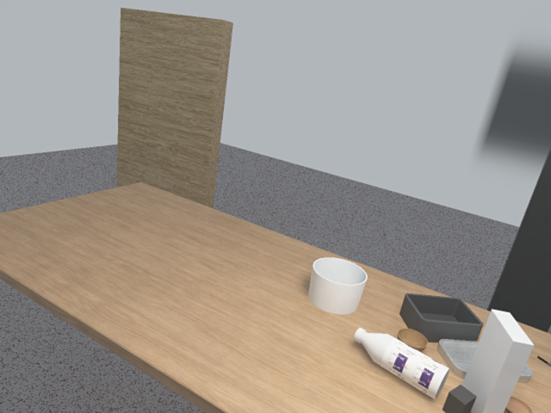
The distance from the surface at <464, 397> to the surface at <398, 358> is 0.128 m.
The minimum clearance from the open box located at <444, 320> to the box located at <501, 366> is 0.135 m.
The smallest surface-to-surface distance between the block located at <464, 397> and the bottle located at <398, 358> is 0.017 m.
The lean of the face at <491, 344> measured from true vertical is 0 degrees.
